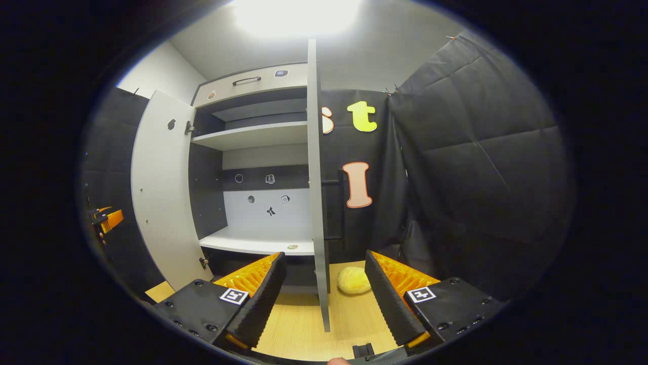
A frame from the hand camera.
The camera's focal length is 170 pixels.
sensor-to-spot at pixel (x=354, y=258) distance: 1.005m
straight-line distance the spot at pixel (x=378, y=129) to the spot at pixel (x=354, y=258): 1.026m
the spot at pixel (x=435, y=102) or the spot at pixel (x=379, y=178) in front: the spot at pixel (x=435, y=102)
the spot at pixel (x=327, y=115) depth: 1.035m
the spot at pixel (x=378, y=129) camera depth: 1.032m
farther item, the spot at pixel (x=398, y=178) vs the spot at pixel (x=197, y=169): the spot at pixel (x=398, y=178)
